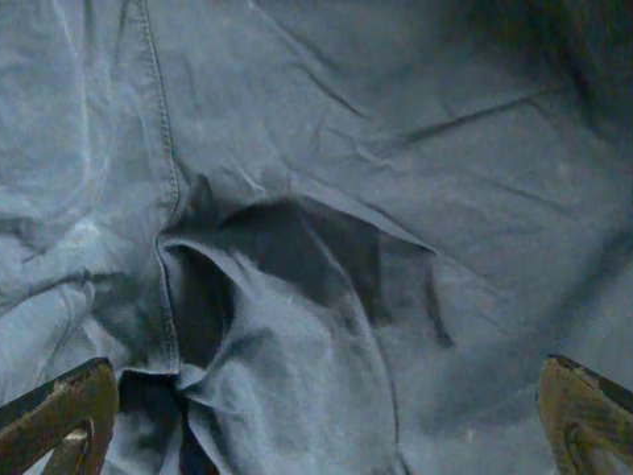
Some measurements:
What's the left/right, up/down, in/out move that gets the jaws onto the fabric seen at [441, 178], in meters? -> 0.057m to the right / 0.009m up / 0.133m forward
